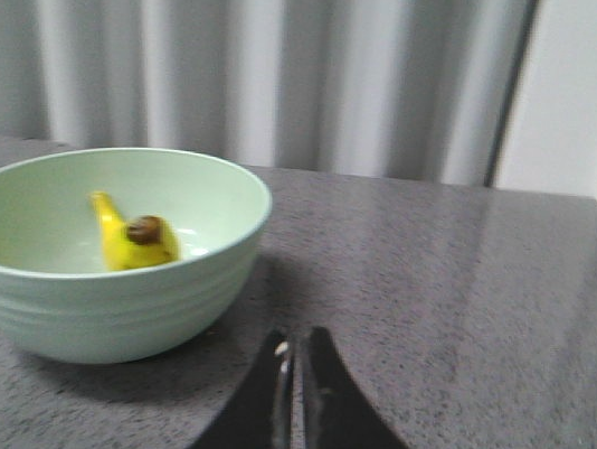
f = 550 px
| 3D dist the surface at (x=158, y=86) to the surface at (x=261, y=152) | 14.9 cm |
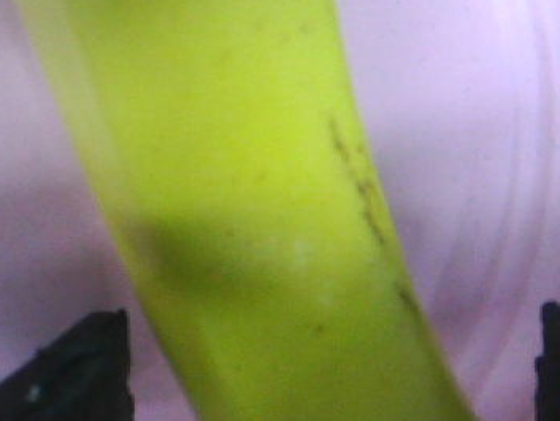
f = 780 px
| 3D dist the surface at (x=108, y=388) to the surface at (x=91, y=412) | 0.6 cm |
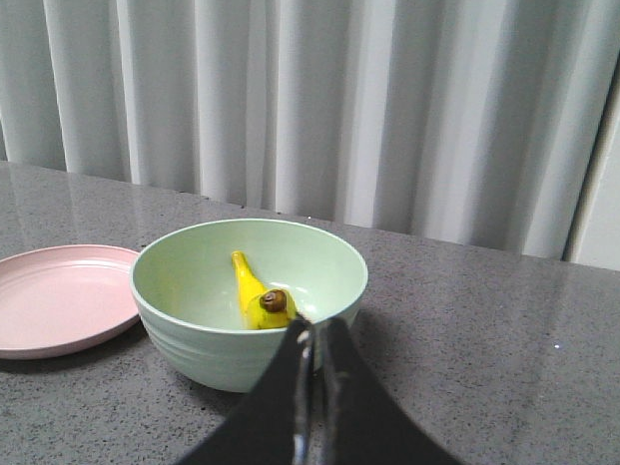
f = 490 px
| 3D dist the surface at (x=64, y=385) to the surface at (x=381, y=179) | 47.6 cm |
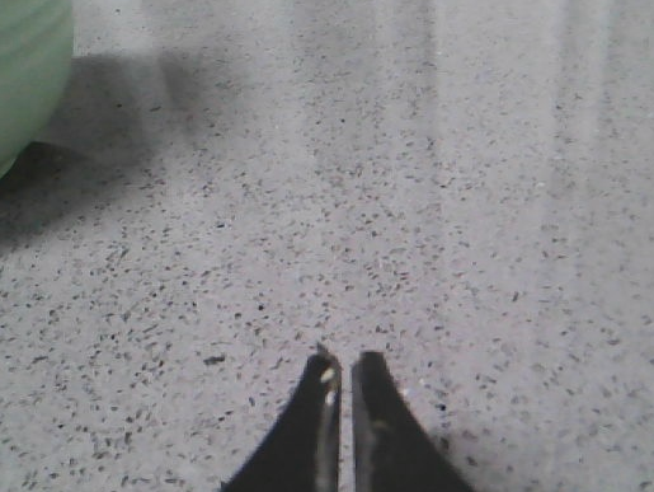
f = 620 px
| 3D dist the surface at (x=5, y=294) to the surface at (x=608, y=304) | 19.6 cm |
